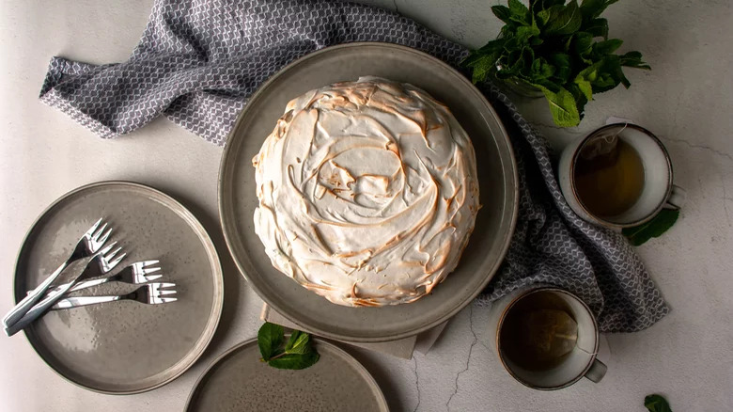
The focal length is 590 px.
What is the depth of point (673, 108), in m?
0.60
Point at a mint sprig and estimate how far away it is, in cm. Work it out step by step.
Pixel: (290, 351)
Opposite edges: (257, 337), (318, 360)
Size in pixels = √((318 − 257)² + (360 − 337)²) = 65 px
True size ≈ 6.5 cm
Distance from the camera = focal length × true size / size in pixels = 590 × 6.5 / 65 = 59.0 cm
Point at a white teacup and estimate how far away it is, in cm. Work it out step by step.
Pixel: (652, 176)
Opposite edges: (559, 163), (683, 189)
Size in pixels = √((683 − 559)² + (189 − 163)²) = 127 px
True size ≈ 11.5 cm
Distance from the camera = focal length × true size / size in pixels = 590 × 11.5 / 127 = 53.4 cm
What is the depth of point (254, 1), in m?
0.57
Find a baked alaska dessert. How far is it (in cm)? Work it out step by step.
Pixel: (366, 192)
Opposite edges: (359, 305), (372, 77)
Size in pixels = √((372 − 359)² + (305 − 77)²) = 228 px
True size ≈ 18.6 cm
Distance from the camera = focal length × true size / size in pixels = 590 × 18.6 / 228 = 48.1 cm
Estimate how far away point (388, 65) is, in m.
0.53
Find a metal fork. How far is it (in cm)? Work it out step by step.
Pixel: (136, 295)
Opposite edges: (51, 308), (175, 291)
Size in pixels = √((175 − 51)² + (308 − 291)²) = 125 px
True size ≈ 12.9 cm
Distance from the camera = focal length × true size / size in pixels = 590 × 12.9 / 125 = 60.9 cm
